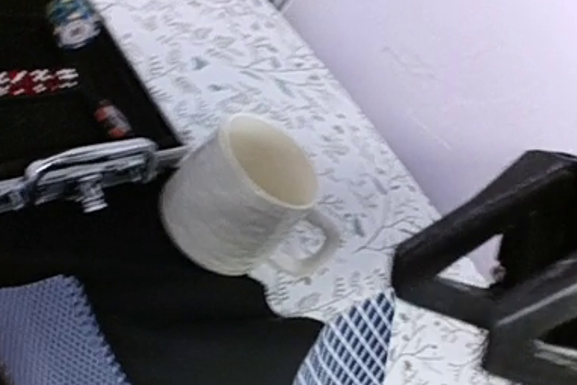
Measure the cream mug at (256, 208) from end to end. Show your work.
True span ≈ 11.7 cm
Opposite edges: (200, 265), (307, 158)
Span in the image = √((307 − 200)² + (265 − 158)²) = 151 px
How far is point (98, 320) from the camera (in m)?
0.295
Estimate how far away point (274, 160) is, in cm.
40.2
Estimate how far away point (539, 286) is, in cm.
10.1
